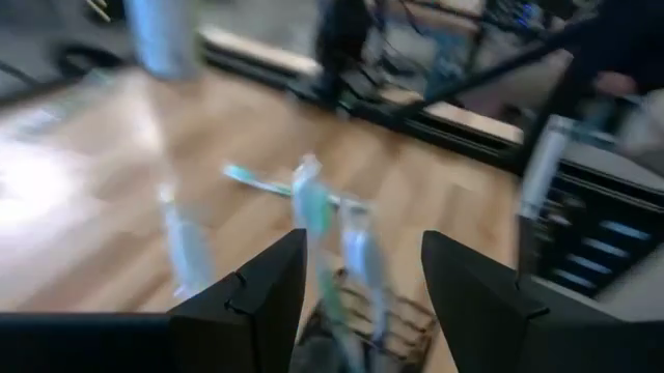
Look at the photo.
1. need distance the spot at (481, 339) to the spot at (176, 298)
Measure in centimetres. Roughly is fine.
About 30 cm.
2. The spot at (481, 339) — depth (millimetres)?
Depth: 71 mm.
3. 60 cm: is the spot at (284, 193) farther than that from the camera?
No
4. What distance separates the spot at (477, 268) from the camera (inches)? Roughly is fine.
Around 3 in.
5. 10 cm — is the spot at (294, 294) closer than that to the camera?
Yes
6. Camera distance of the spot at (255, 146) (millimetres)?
The depth is 507 mm.
